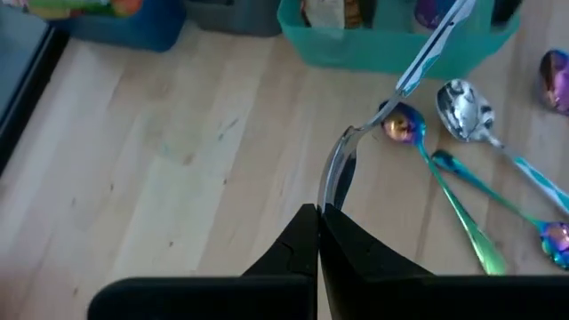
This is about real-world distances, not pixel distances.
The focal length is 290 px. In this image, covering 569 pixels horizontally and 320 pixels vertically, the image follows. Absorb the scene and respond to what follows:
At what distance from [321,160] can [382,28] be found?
0.15 meters

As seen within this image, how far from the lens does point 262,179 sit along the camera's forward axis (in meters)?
0.29

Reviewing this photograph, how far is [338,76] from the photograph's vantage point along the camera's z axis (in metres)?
0.30

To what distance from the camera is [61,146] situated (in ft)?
1.16

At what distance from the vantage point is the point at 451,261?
9.27 inches

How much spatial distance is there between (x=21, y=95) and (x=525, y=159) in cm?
56.8

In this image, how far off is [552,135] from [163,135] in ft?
1.23

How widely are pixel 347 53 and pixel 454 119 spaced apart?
4.34 inches

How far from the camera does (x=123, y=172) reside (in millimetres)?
326

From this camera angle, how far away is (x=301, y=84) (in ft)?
1.00

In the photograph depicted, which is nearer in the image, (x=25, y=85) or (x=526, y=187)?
(x=526, y=187)

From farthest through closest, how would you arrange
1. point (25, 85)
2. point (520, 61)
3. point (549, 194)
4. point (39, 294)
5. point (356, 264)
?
1. point (25, 85)
2. point (39, 294)
3. point (520, 61)
4. point (549, 194)
5. point (356, 264)

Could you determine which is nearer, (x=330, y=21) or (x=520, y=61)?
(x=330, y=21)

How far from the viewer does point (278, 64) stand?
1.037 feet

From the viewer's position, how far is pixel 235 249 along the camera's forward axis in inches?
10.89

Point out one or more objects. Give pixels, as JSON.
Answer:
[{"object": "lifted spoon", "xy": [418, 66]}]

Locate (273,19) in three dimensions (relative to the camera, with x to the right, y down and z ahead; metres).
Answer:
(-0.014, -0.150, 0.298)

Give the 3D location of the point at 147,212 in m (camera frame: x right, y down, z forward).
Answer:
(-0.149, 0.053, 0.306)
